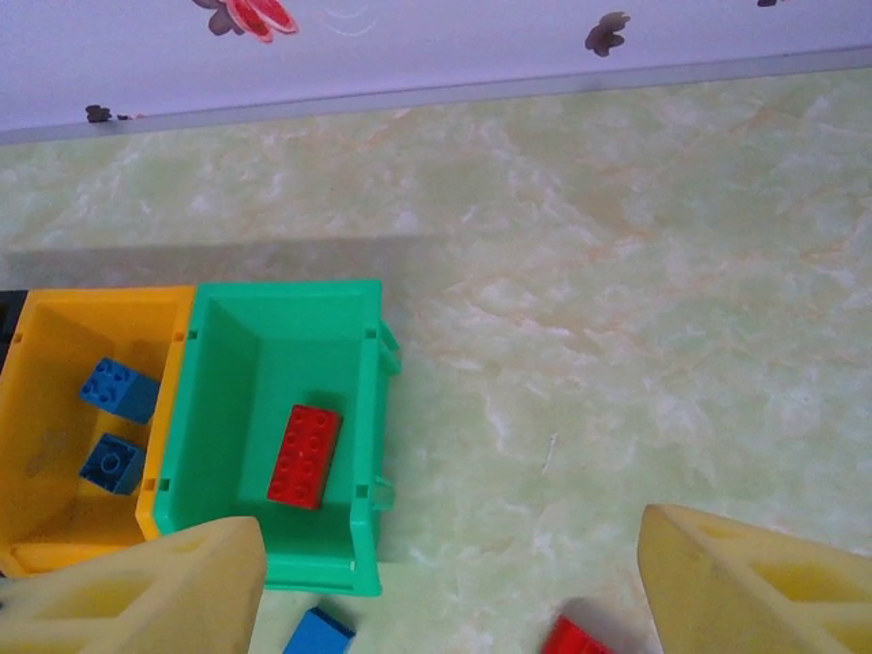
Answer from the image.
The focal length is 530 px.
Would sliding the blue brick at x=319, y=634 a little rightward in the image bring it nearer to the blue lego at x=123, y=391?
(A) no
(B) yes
A
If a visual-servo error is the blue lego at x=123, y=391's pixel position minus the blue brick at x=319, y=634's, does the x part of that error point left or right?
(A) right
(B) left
B
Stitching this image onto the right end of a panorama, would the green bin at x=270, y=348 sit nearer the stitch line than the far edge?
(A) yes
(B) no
A
